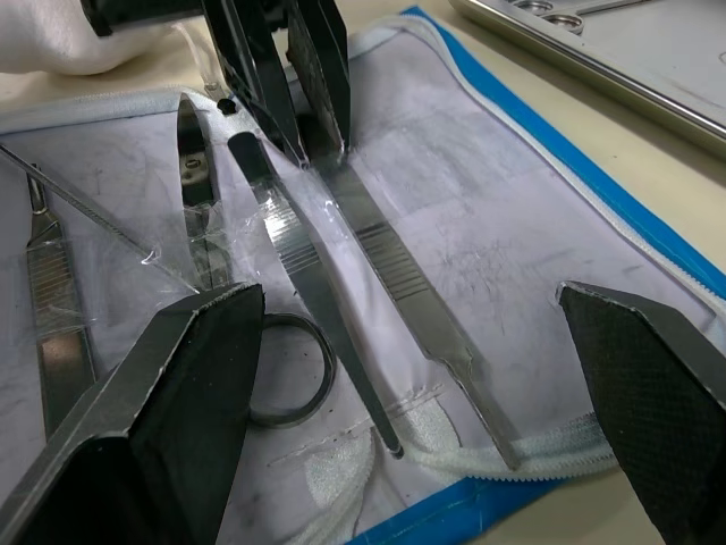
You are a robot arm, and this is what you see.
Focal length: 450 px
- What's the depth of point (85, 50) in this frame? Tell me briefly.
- Around 7.0 inches.
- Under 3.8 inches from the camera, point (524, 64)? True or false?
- False
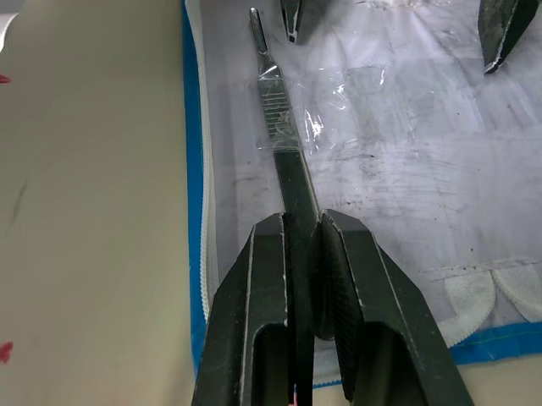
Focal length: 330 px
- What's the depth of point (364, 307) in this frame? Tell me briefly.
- Around 2.4 inches.
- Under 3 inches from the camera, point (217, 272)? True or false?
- False
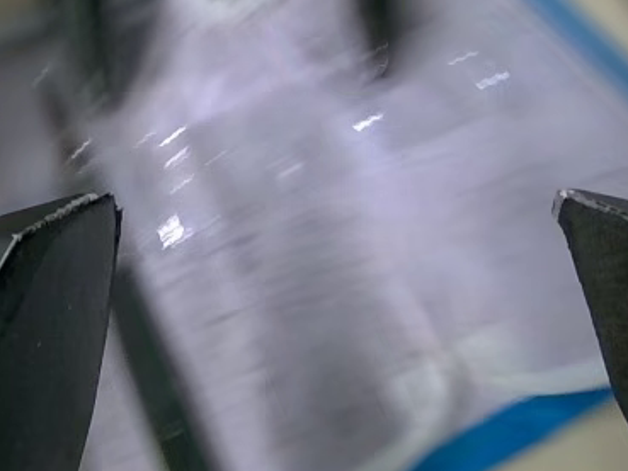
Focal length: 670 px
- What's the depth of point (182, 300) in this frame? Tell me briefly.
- Around 6.4 inches.
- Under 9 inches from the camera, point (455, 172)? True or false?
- True
